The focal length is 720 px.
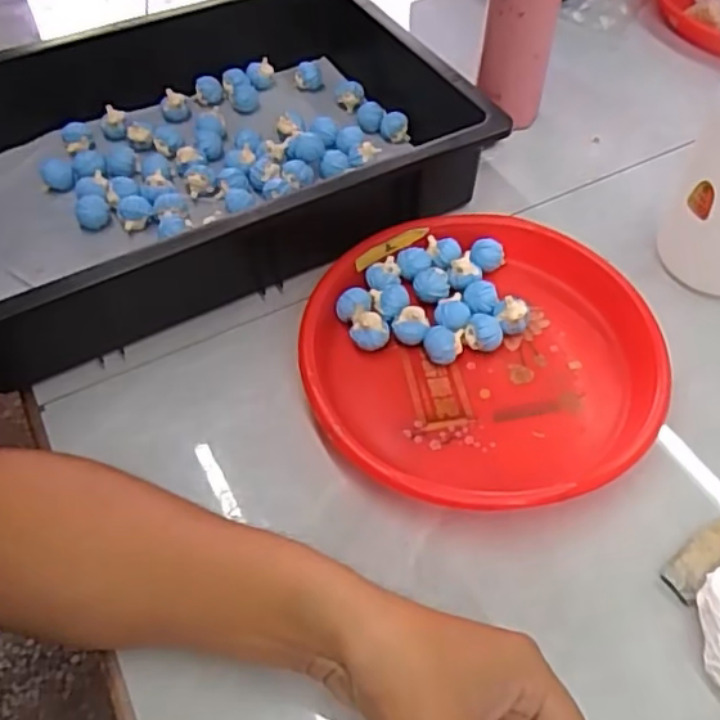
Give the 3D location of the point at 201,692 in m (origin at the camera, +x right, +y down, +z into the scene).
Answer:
(-0.084, 0.176, 0.406)

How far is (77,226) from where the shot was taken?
2.018 ft

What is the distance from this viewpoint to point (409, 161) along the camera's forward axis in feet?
1.764

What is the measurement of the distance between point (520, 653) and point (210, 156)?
0.492 meters

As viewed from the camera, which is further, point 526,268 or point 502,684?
point 526,268

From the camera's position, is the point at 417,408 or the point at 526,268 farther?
the point at 526,268

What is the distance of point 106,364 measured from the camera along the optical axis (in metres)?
0.537

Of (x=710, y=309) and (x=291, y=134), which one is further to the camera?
(x=291, y=134)

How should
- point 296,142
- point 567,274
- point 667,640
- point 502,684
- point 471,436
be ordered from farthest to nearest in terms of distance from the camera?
point 296,142 > point 567,274 > point 471,436 > point 667,640 > point 502,684

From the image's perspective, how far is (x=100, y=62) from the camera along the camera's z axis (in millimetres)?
652

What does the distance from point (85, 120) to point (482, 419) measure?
0.460 m

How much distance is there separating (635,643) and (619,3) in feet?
2.388

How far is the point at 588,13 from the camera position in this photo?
0.813 m

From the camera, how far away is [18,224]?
24.19 inches

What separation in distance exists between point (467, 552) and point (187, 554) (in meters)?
0.170

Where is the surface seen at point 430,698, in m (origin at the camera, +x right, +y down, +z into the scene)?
(0.032, 0.150, 0.335)

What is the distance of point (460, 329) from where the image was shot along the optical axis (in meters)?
0.527

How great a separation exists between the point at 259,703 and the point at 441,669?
11.8cm

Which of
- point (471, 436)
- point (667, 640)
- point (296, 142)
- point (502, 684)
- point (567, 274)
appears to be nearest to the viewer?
point (502, 684)

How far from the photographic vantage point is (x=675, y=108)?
0.694 meters

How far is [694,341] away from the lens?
0.557 m

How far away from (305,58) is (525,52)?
232mm

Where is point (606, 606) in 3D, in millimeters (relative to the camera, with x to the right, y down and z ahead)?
(146, 144, 433)
